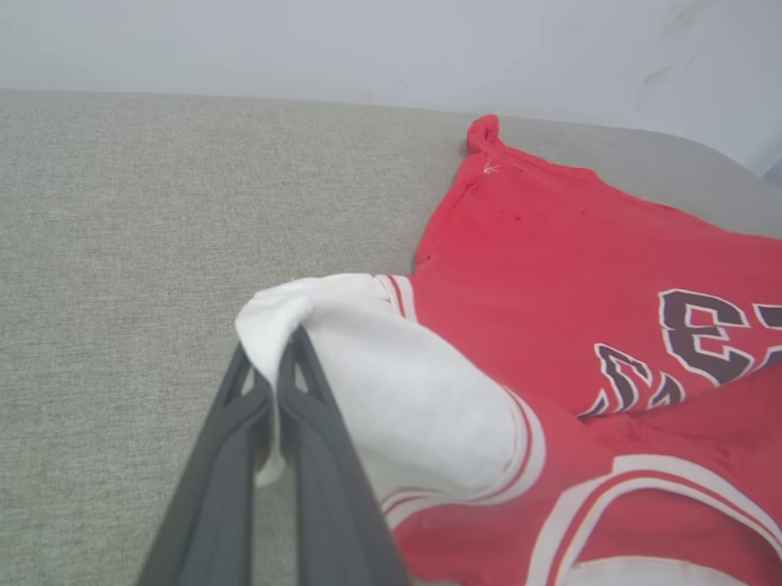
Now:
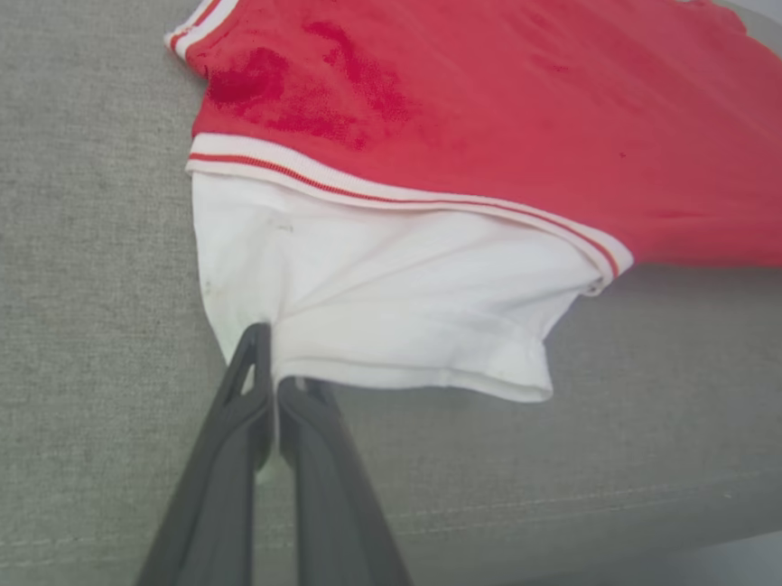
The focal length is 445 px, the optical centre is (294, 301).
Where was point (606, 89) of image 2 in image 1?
[550, 319]
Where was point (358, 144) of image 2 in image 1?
hidden
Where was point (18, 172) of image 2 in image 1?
out of view
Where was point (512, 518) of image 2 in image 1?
out of view
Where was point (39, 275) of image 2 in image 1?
out of view
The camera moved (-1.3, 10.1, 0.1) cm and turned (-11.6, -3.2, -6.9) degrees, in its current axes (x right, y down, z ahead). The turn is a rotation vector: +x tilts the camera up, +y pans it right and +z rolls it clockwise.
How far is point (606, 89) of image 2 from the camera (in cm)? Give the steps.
In image 1: (550, 319)
Lens distortion: small
Corrected for the turn = (550, 319) rotated by (11.6, 3.2, 6.9) degrees = (587, 261)
Disparity in y = 261 - 89 = 172 px
Pixels from centre = 261 - 301 = -40 px
Depth = (focal length × move down - pixels from centre × move ahead) / disparity = (445 × 10.1 - (-40) × 0.1) / 172 = (4494.5 - (-4)) / 172 = 4498.5 / 172 = 26.2 cm
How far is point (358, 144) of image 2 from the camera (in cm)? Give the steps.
In image 1: hidden, so can't triangulate
Estimated depth ≈ 19.2 cm
